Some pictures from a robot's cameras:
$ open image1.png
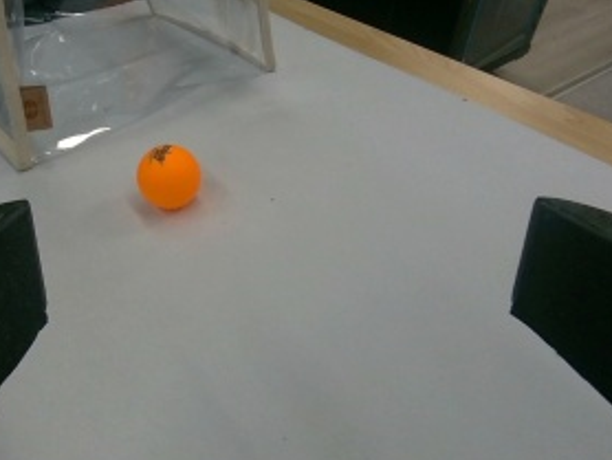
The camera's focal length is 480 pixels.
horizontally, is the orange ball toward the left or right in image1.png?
Left.
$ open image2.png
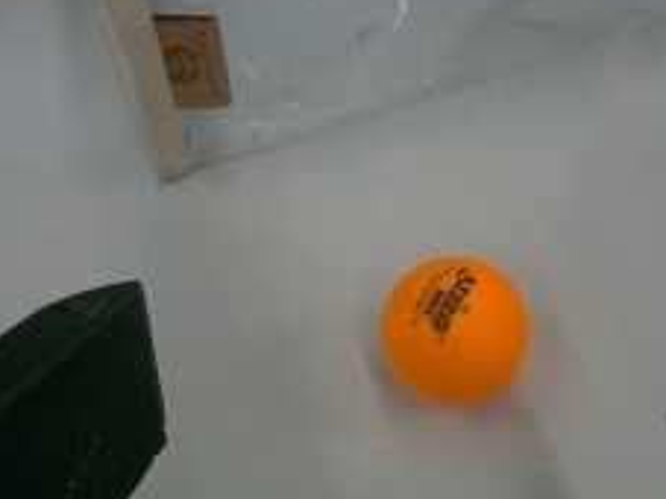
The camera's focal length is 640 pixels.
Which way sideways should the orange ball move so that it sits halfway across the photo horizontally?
Left.
